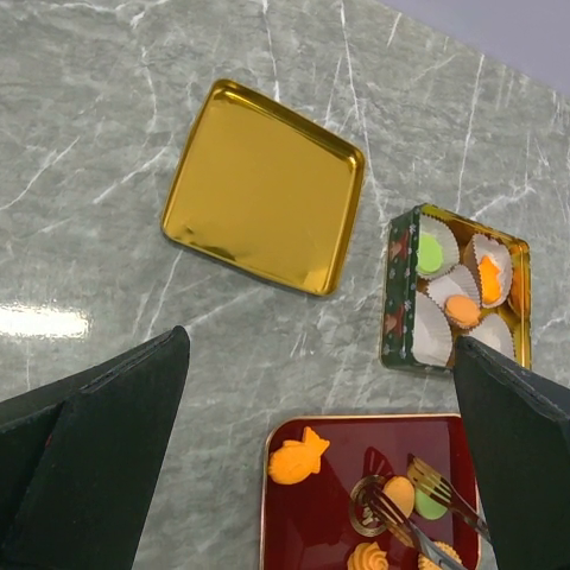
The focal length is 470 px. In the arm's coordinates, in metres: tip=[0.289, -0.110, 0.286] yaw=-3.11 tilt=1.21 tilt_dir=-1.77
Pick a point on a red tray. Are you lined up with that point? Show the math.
Red tray: at (309, 533)
Spot straight below the gripper: (161, 384)
Error right in the image ~ 0.138 m
Error up in the image ~ -0.125 m
Image right, in the arm's axes = (cos(yaw), sin(yaw)) = (cos(-3.11), sin(-3.11)) = (-1.000, -0.032)
Image up, in the arm's axes = (-sin(yaw), cos(yaw)) = (0.032, -1.000)
Move = error right * image right + error up * image up = 0.138 * (-1.000, -0.032) + (-0.125) * (0.032, -1.000) = (-0.142, 0.121) m
Goal = tip + move = (0.289, -0.110) + (-0.142, 0.121) = (0.147, 0.011) m
Length of the move = sqrt((-0.142)**2 + 0.121**2) = 0.187 m
Lined up (within 0.02 m)? 0.187 >= 0.02, so no
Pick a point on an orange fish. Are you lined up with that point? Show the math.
Orange fish: at (296, 460)
Spot straight below the gripper: (161, 384)
Error right in the image ~ 0.114 m
Error up in the image ~ -0.061 m
Image right, in the arm's axes = (cos(yaw), sin(yaw)) = (cos(-3.11), sin(-3.11)) = (-1.000, -0.032)
Image up, in the arm's axes = (-sin(yaw), cos(yaw)) = (0.032, -1.000)
Move = error right * image right + error up * image up = 0.114 * (-1.000, -0.032) + (-0.061) * (0.032, -1.000) = (-0.116, 0.057) m
Goal = tip + move = (0.289, -0.110) + (-0.116, 0.057) = (0.173, -0.053) m
Length of the move = sqrt((-0.116)**2 + 0.057**2) = 0.129 m
Lined up (within 0.02 m)? 0.129 >= 0.02, so no
